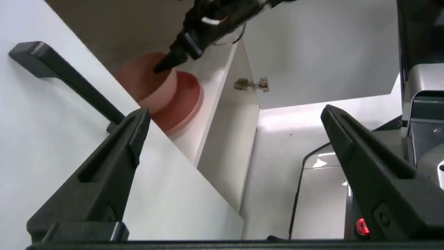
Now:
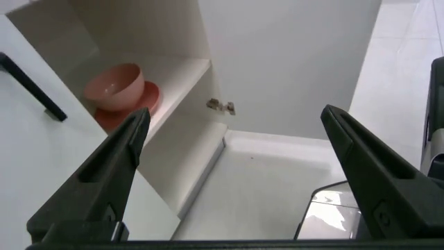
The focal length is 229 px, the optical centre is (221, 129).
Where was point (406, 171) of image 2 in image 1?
on the gripper
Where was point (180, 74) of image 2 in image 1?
[209, 56]
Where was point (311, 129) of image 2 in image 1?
[358, 88]
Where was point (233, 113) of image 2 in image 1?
[267, 90]
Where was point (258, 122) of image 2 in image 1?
[296, 94]
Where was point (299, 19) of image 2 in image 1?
out of view
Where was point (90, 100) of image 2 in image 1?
hidden
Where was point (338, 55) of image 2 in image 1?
out of view
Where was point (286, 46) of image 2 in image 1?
out of view
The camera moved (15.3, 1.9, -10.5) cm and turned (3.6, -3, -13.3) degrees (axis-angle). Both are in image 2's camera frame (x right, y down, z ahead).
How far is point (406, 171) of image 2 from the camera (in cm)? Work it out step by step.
Same point in image 1: it moves with the camera, so can't triangulate
Depth by eye ≈ 8.3 cm
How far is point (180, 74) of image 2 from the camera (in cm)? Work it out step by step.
Same point in image 1: (209, 56)
Lens distortion: small
Corrected for the turn = (209, 56) rotated by (-3.6, 3, 13.3) degrees = (236, 72)
Parallax in x = 236 − 180 = 56 px
Pixels from centre = 236 − 221 = 15 px
Depth = (focal length × move right − pixels from centre × move ahead) ÷ parallax = (229 × 15.3 − 15 × (-10.5)) ÷ 56 = (3503.7 − (-157.5)) ÷ 56 = 3661.2 ÷ 56 = 65.4 cm
